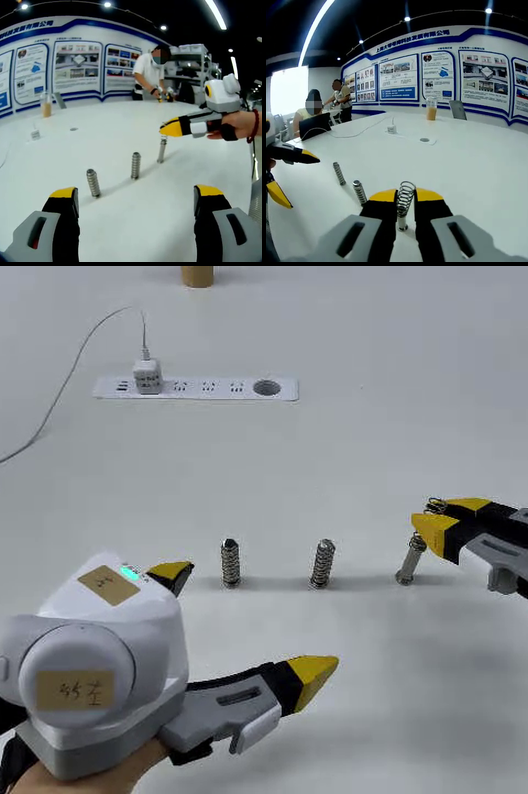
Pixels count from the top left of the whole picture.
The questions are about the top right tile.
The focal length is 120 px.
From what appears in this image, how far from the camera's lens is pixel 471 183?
0.20m

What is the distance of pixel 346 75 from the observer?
12.553 ft

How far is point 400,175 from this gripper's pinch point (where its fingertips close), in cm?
14.1

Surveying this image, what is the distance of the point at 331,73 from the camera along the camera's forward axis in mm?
3829

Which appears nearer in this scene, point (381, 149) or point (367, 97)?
point (381, 149)

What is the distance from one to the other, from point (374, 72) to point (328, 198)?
327.1 centimetres

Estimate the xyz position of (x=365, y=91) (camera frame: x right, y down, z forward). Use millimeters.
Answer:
(-1010, -1234, 3349)

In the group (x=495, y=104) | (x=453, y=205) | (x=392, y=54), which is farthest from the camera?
(x=392, y=54)

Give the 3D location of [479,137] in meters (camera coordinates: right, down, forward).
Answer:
(0.407, 0.031, 0.460)

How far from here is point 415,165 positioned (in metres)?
0.29

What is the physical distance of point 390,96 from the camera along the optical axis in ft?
9.14

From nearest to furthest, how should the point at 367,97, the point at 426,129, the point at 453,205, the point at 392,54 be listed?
the point at 453,205
the point at 426,129
the point at 392,54
the point at 367,97

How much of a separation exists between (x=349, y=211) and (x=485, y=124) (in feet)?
3.19

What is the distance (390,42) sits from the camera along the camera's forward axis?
2.30 m

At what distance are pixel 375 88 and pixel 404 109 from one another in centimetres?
111.8

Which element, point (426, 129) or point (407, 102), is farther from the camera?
point (407, 102)

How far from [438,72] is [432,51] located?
491mm

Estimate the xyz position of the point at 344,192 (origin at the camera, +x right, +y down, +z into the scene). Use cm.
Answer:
(-11.3, 12.8, 20.0)

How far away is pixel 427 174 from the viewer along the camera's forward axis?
10.04 inches

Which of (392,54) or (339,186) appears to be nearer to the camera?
(339,186)

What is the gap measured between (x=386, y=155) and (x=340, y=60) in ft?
17.64

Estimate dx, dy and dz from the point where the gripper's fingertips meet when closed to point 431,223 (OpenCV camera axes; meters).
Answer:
(0.004, -0.012, -0.074)

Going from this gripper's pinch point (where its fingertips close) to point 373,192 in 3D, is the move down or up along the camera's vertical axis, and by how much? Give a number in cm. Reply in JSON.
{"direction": "down", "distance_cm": 5.8}

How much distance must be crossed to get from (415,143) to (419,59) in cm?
223.6

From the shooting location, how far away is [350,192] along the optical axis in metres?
0.20

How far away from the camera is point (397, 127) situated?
26.42 inches

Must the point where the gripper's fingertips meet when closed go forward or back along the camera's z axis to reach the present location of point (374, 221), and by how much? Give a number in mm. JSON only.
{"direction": "back", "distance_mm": 72}
